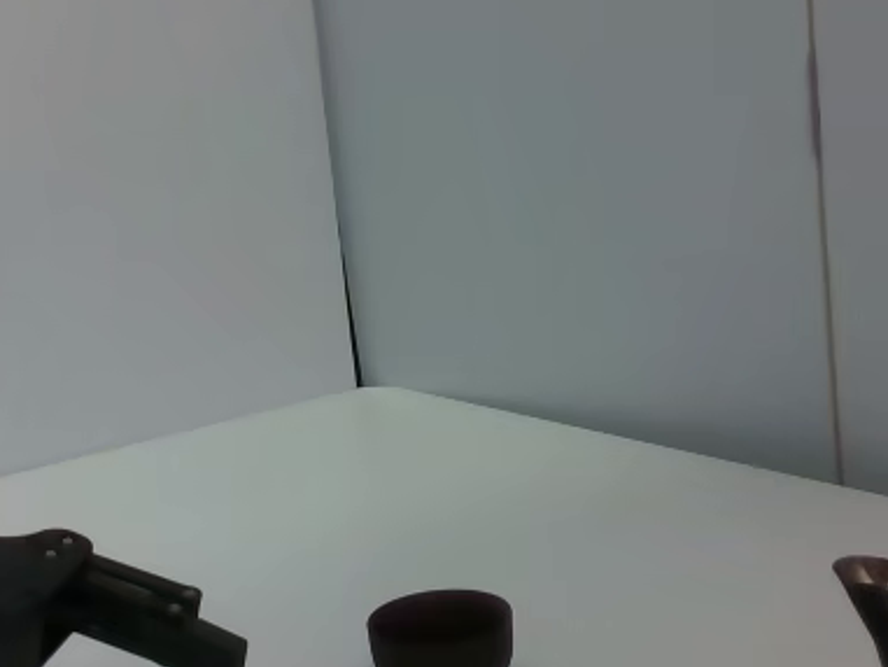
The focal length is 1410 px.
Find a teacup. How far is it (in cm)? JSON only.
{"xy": [444, 649], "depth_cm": 46.9}
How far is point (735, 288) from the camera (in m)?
0.726
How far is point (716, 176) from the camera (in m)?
0.718
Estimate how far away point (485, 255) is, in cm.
88.0
